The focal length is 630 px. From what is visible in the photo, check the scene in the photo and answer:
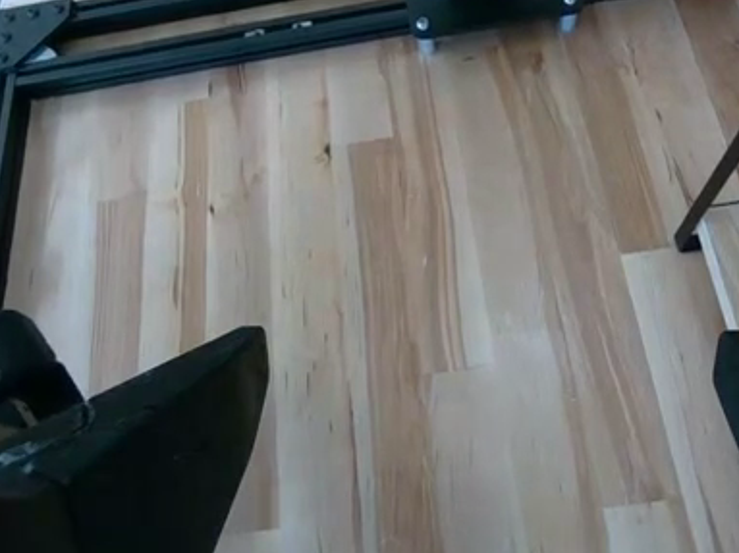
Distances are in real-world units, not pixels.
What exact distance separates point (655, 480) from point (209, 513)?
1.014ft

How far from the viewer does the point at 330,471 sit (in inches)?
14.43

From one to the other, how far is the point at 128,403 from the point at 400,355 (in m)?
0.308

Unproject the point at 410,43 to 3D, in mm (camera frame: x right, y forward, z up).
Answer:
(31, 472, 178)

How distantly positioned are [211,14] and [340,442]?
1.162ft

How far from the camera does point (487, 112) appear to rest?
0.437 meters

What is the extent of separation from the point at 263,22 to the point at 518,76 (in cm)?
20.0

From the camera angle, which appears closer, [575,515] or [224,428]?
[224,428]

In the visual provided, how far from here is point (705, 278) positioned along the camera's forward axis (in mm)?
364

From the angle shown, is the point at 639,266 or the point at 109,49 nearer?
the point at 639,266

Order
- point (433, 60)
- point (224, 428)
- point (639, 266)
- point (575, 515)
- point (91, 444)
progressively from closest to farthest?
point (91, 444)
point (224, 428)
point (575, 515)
point (639, 266)
point (433, 60)

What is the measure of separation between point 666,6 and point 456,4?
161mm

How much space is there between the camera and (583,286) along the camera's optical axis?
377 mm

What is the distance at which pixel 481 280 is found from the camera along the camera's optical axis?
39.1cm

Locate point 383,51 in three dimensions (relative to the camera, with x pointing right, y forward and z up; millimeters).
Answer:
(11, 473, 172)

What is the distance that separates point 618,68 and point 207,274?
0.322 metres

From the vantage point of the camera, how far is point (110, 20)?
1.691 feet

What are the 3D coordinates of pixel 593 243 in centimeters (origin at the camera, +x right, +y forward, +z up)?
(14.3, 38.5, 2.1)

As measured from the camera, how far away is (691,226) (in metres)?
0.349

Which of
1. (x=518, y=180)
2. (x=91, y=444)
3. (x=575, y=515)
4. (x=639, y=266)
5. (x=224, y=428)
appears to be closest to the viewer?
(x=91, y=444)

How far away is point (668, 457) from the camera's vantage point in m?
0.332

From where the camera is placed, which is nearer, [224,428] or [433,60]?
[224,428]

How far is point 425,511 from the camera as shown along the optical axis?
0.348 meters
